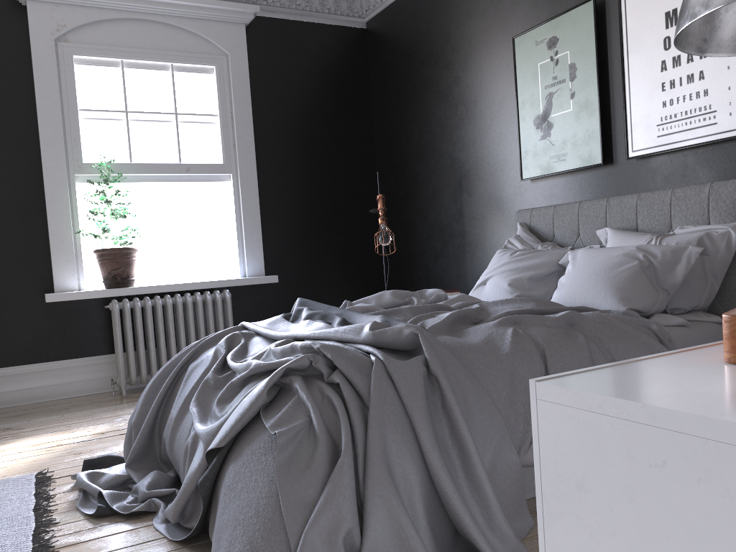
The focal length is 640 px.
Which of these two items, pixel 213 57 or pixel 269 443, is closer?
pixel 269 443

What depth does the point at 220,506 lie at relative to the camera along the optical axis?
2.08m

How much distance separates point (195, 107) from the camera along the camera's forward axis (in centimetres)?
590

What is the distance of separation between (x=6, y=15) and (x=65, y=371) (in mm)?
2997

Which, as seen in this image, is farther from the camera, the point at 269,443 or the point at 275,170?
the point at 275,170

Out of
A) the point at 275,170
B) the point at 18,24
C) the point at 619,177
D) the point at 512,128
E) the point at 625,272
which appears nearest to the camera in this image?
the point at 625,272

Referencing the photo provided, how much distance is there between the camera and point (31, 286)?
17.6 ft

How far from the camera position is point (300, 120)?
649cm

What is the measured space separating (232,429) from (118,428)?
2450 millimetres

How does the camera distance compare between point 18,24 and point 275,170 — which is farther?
point 275,170

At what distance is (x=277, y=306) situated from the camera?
639 cm

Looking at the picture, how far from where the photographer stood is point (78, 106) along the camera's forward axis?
5.44 metres

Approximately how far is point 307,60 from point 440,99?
1.62 meters

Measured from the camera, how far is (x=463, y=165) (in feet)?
18.2

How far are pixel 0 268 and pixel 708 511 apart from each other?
5.79m

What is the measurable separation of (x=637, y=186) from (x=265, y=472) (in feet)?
10.1

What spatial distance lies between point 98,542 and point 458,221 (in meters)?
4.03

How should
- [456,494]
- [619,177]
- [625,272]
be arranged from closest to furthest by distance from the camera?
[456,494] < [625,272] < [619,177]

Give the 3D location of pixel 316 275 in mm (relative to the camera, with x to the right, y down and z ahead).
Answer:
(-531, -136, 6590)

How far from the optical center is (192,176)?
5.92 metres

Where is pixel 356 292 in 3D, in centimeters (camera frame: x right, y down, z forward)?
(-12, 4, 681)

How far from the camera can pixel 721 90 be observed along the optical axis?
11.2 ft

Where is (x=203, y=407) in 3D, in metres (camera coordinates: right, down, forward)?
(-0.68, 0.49, 2.64)
